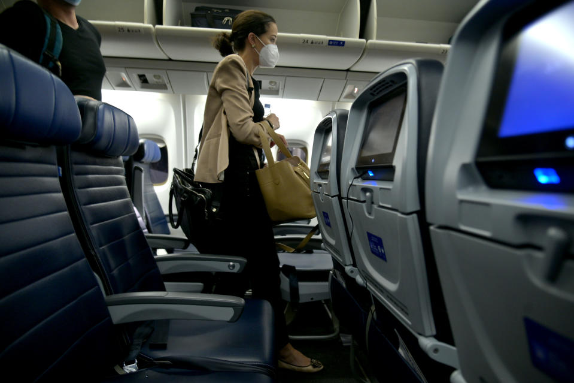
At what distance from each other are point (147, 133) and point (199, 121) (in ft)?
2.78

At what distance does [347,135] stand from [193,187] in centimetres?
86

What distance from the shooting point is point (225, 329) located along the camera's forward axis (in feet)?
4.09

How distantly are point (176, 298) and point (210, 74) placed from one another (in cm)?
317

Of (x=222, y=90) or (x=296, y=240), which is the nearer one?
(x=222, y=90)

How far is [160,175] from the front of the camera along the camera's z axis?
4.88 metres

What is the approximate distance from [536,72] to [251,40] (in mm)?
1469

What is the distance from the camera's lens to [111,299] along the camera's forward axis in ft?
3.37

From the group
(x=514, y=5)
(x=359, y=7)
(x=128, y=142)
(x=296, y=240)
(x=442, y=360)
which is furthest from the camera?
(x=359, y=7)

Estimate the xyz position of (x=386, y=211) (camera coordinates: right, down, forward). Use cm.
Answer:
(28, 6, 83)

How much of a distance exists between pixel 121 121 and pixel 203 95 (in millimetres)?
3357

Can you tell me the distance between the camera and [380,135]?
101cm

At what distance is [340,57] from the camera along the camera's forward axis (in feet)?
10.5

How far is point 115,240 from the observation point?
4.05 feet

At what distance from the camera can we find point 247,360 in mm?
1054

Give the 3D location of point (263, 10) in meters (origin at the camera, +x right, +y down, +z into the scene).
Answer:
(-0.28, -2.19, 3.61)

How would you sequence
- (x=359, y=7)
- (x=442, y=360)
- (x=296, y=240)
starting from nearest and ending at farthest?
(x=442, y=360)
(x=296, y=240)
(x=359, y=7)

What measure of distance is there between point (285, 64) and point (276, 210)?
2433 mm

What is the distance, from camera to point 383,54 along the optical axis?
3197 millimetres

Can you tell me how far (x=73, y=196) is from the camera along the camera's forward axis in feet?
3.57

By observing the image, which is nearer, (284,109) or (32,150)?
(32,150)

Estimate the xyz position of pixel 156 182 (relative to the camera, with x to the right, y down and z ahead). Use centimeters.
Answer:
(-215, -15, 491)

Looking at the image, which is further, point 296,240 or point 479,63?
point 296,240
